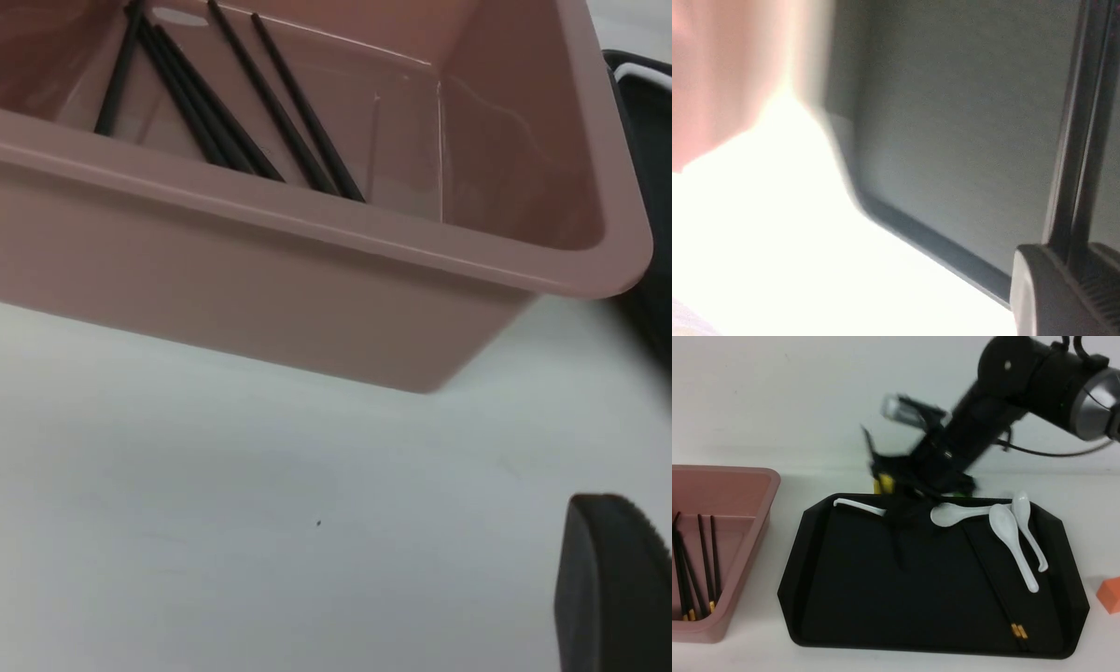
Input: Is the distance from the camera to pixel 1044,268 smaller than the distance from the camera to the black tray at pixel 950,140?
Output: yes
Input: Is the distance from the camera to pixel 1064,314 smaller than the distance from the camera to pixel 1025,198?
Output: yes
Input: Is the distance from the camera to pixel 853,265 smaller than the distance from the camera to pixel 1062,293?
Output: no
